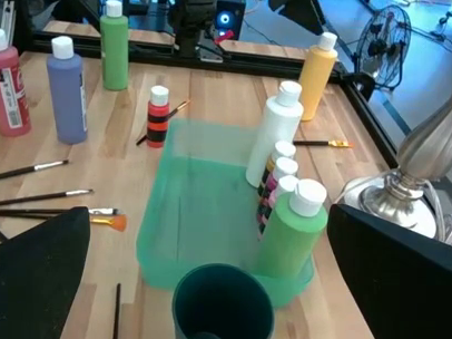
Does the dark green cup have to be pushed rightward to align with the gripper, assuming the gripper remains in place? Nope
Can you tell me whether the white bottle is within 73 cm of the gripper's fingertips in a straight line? Yep
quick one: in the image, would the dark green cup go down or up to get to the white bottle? Up
